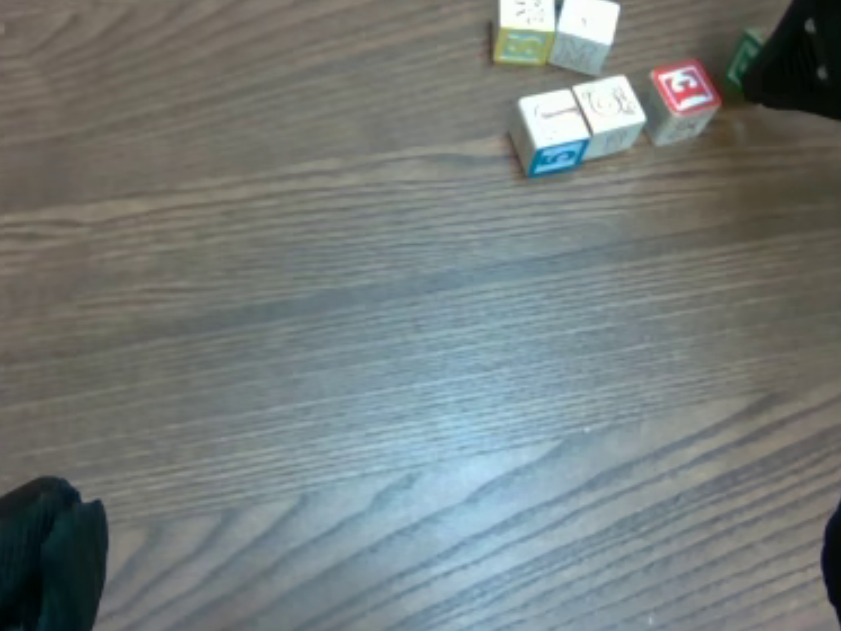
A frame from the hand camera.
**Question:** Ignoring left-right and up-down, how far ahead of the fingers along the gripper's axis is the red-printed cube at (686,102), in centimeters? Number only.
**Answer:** 30.7

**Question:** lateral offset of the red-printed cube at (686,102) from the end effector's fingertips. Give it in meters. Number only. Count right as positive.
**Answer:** 0.128

